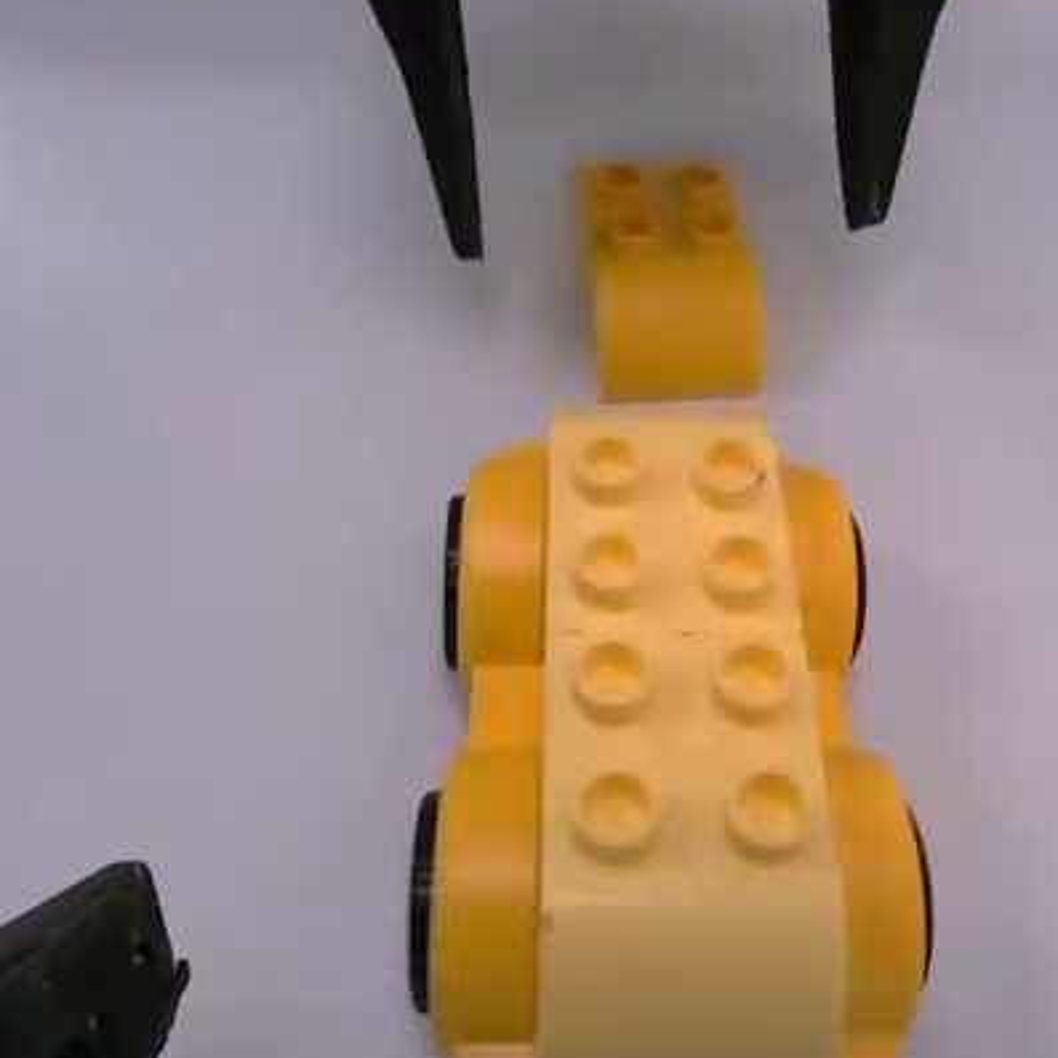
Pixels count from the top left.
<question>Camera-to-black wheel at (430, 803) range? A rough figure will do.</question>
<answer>12 centimeters</answer>
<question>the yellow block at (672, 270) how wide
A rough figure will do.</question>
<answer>3 centimeters</answer>
